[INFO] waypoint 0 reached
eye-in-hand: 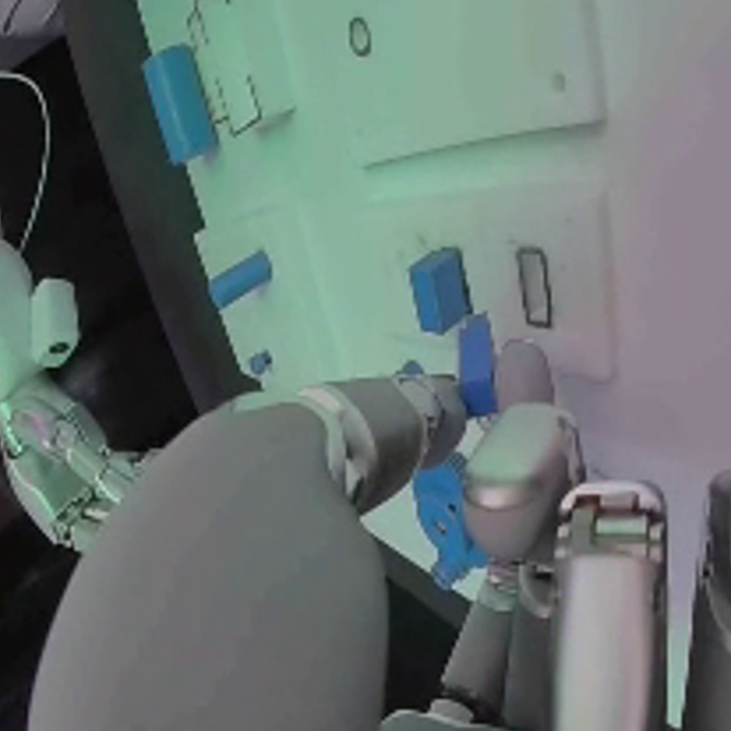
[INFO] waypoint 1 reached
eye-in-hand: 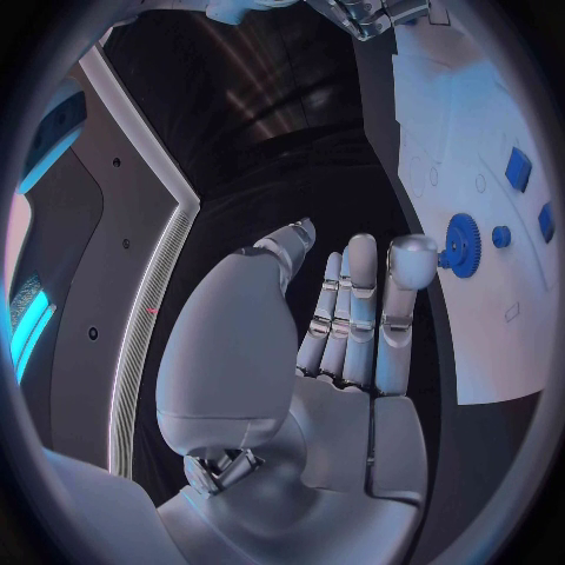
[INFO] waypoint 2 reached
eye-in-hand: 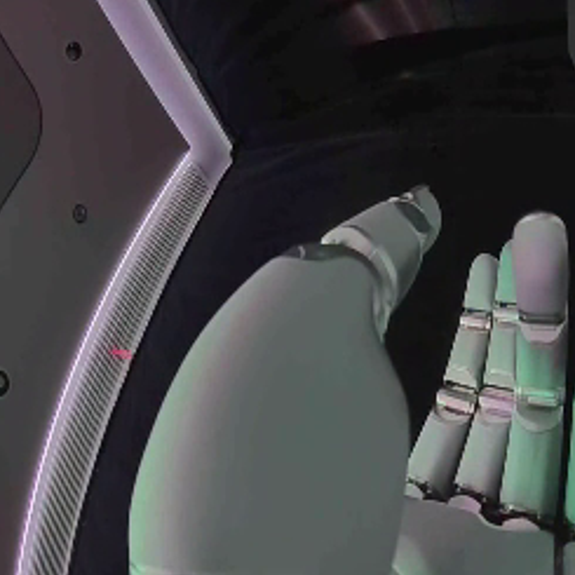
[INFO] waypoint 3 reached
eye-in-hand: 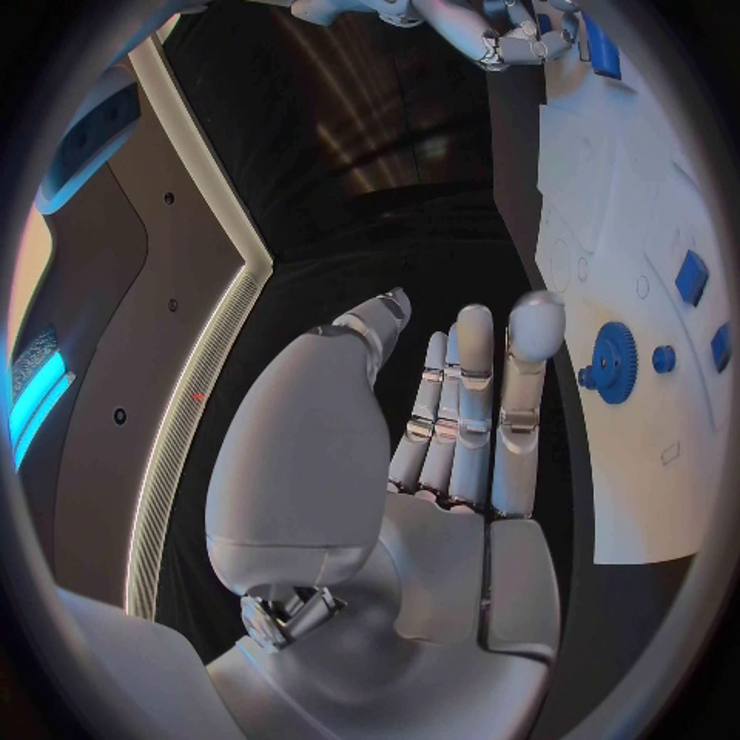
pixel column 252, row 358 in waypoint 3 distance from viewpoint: 1.12 meters
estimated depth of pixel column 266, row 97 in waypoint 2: 1.69 meters
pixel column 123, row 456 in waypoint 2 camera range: 1.07 meters
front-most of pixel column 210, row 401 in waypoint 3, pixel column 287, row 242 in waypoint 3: pixel column 210, row 401 in waypoint 3
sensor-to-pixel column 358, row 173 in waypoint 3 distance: 1.11 meters
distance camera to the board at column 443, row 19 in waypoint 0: 0.14 meters
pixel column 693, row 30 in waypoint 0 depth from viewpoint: 0.09 meters
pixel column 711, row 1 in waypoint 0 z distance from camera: 0.09 meters
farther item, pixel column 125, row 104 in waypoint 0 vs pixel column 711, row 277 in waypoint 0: pixel column 125, row 104 in waypoint 0
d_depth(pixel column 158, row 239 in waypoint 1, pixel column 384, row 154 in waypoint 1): 0.85 meters
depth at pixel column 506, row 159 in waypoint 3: 0.35 meters
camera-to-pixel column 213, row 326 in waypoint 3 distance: 1.20 meters
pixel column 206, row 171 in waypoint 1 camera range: 1.45 meters
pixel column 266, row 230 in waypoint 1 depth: 0.94 meters
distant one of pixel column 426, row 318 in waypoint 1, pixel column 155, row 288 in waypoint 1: pixel column 155, row 288 in waypoint 1
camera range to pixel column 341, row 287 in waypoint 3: 1.11 meters
